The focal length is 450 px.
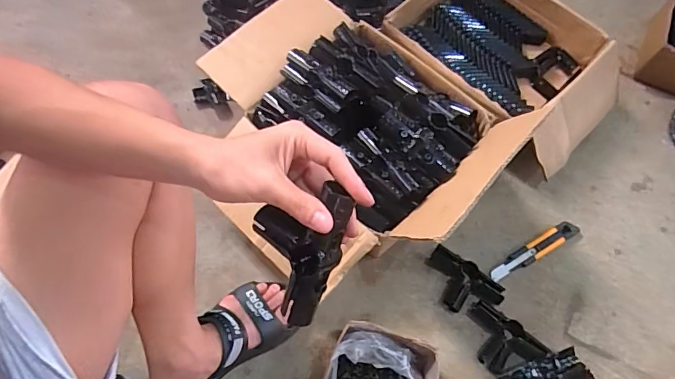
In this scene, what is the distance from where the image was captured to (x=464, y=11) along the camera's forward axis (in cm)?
92.9

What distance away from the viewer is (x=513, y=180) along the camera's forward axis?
0.855m

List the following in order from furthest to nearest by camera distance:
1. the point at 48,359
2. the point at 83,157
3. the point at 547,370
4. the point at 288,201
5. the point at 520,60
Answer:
the point at 520,60, the point at 547,370, the point at 48,359, the point at 83,157, the point at 288,201

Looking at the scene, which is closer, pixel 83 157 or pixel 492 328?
pixel 83 157

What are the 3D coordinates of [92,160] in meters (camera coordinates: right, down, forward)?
(-0.215, -0.025, 0.396)

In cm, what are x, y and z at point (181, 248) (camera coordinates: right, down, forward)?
(-19.1, 7.2, 55.3)

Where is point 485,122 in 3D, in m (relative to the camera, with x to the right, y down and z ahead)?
(0.248, -0.112, 0.753)

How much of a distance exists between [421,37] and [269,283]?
1.845ft

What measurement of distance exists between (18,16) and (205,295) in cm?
76.0

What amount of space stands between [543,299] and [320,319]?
0.379m

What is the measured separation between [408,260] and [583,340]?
31.0 cm

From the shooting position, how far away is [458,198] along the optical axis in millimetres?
595

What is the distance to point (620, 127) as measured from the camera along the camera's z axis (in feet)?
2.963

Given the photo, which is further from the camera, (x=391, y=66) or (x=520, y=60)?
(x=520, y=60)

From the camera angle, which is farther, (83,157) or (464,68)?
(464,68)

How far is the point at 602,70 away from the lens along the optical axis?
81.6 cm

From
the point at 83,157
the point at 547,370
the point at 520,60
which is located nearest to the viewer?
the point at 83,157

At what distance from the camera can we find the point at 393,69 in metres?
0.783

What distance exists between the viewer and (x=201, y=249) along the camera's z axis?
0.797 meters

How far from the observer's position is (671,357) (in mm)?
725

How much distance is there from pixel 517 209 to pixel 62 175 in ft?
2.356

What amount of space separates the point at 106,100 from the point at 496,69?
716 mm

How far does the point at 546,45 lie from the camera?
2.951 ft
